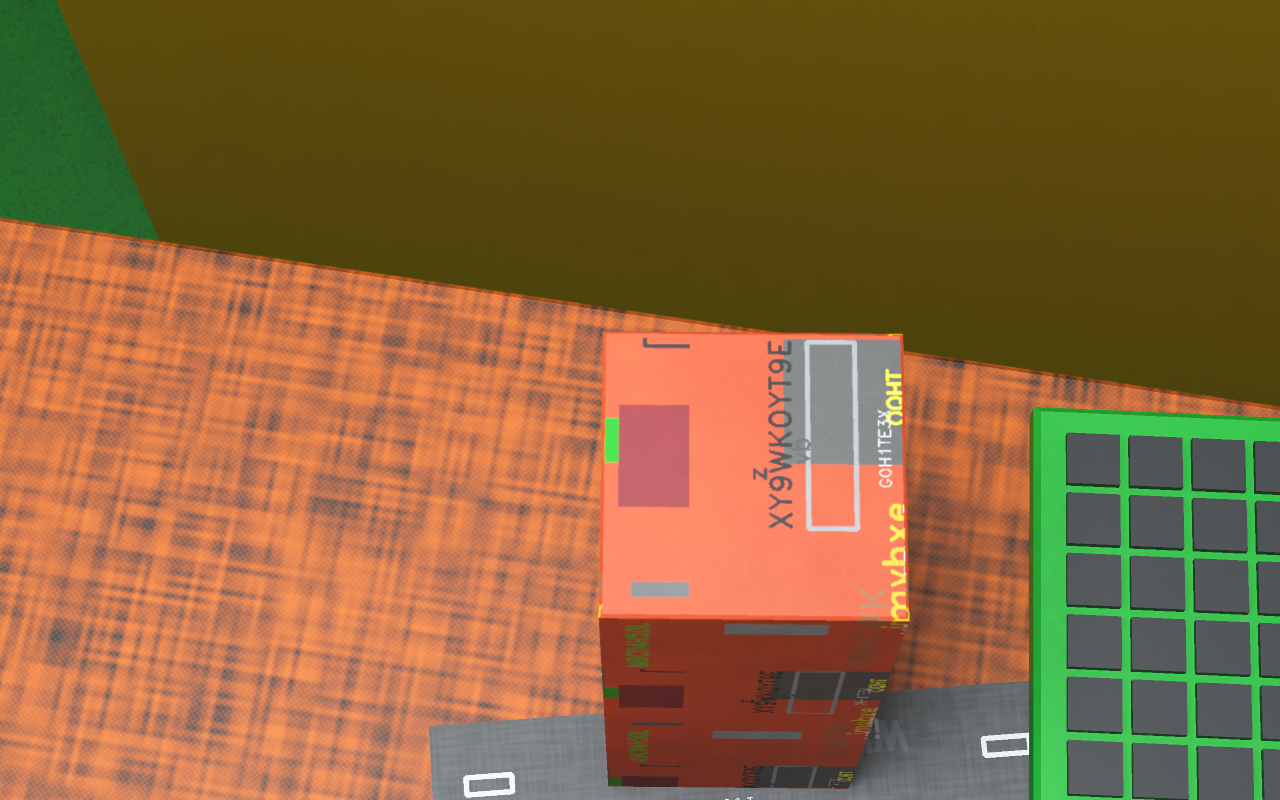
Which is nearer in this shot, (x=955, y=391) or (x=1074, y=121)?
(x=955, y=391)

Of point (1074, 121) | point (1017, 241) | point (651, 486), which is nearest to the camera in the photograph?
point (651, 486)

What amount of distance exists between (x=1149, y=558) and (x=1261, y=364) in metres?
0.574

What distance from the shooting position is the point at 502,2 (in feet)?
3.736

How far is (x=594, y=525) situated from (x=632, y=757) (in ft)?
0.306

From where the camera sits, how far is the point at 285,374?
0.871 meters

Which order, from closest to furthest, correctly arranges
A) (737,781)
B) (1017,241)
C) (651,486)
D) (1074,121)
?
1. (651,486)
2. (737,781)
3. (1074,121)
4. (1017,241)

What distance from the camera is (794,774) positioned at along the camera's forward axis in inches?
31.78

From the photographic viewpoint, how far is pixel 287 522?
0.855m

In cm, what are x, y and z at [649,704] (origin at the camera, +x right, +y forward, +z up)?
(0.2, 72.3, -7.9)

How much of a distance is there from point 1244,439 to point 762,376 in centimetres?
24.6

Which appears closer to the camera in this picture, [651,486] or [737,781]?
[651,486]

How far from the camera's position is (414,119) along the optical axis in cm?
126.3

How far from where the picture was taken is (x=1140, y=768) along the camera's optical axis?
81.2cm

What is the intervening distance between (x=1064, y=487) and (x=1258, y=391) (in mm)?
604

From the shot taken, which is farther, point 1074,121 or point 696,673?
point 1074,121

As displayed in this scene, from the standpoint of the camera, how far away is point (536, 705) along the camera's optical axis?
2.744 ft

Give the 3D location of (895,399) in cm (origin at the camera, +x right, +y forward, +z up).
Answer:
(6.0, 65.6, 0.0)

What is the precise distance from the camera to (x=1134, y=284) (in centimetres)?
131.2

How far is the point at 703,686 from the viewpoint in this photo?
70.3 cm

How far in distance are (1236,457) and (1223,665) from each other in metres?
0.065

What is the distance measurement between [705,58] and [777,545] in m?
0.543

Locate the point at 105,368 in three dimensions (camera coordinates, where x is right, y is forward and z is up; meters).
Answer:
(-0.168, 0.872, 0.010)
